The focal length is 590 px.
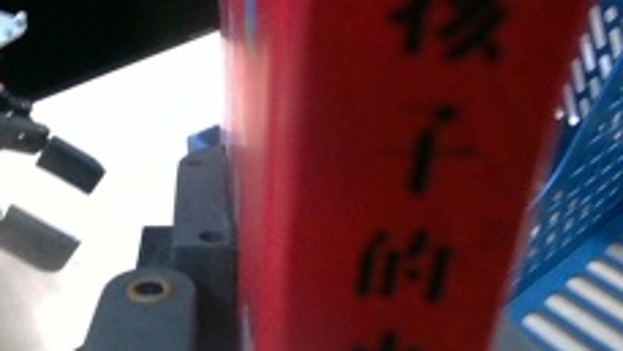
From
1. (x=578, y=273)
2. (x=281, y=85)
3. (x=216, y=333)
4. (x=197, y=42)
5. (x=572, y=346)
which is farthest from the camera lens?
(x=197, y=42)

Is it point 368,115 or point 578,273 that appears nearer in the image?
point 368,115

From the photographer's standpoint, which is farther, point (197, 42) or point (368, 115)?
point (197, 42)

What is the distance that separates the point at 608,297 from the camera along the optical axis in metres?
0.401

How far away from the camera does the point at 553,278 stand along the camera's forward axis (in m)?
0.404

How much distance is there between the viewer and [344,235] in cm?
4.0

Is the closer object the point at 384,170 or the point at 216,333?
the point at 384,170

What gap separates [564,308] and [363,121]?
1.291ft

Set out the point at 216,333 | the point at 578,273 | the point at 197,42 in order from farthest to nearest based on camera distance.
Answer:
the point at 197,42 > the point at 578,273 > the point at 216,333

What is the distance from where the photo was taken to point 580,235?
0.417 metres

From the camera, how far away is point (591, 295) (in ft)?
1.315

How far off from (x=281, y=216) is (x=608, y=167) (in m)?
0.380

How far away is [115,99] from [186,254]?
1.684ft

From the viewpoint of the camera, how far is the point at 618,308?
396 millimetres

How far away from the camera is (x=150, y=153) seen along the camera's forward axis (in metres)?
0.490

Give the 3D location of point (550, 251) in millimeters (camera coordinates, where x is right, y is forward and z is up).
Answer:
(141, 389, -46)

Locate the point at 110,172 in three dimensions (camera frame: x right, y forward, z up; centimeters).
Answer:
(-16.5, 46.7, 0.2)

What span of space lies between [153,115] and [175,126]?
28mm

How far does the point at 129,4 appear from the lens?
2.899ft

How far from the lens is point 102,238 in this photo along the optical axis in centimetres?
40.8

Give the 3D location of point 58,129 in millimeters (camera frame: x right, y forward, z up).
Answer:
(-231, 511, 42)
